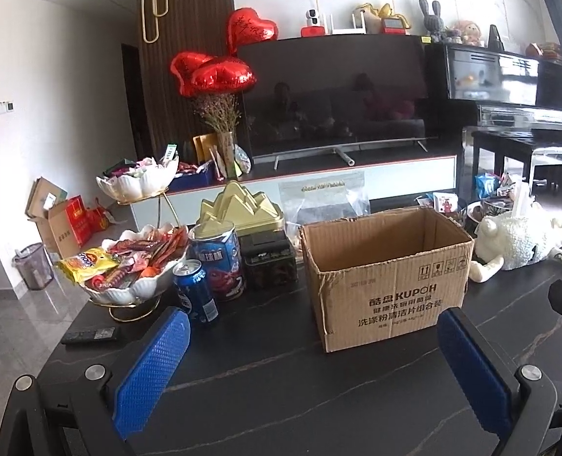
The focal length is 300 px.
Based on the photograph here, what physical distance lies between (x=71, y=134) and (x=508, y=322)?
330.1 centimetres

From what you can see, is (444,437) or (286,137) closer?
(444,437)

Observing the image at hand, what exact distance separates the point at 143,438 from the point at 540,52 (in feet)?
9.537

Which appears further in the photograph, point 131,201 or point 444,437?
point 131,201

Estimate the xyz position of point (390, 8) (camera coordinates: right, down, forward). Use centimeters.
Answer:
(67.8, -145.5, 149.0)

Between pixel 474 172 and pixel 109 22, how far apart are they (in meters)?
4.365

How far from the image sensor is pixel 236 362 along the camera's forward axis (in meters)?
0.433

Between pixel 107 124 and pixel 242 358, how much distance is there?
3541mm

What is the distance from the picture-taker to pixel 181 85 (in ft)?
5.271

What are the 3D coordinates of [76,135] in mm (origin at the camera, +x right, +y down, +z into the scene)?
(-2083, -906, 2409)

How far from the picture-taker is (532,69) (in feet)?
4.576

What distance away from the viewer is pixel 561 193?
1.652m

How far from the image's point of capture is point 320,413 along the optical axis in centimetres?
32.8

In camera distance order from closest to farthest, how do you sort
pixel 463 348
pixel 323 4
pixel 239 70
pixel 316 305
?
pixel 463 348 < pixel 316 305 < pixel 239 70 < pixel 323 4

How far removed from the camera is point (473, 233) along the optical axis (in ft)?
2.182

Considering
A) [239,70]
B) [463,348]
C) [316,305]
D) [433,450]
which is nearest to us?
[463,348]

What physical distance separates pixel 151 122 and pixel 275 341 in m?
1.827

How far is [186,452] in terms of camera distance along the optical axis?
0.948 feet

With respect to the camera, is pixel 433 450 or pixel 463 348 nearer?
pixel 463 348

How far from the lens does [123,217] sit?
2635 millimetres

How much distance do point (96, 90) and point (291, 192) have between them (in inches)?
129.44

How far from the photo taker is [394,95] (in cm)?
167.3

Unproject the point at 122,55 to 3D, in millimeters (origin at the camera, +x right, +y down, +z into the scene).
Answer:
(-2218, -2300, 3170)
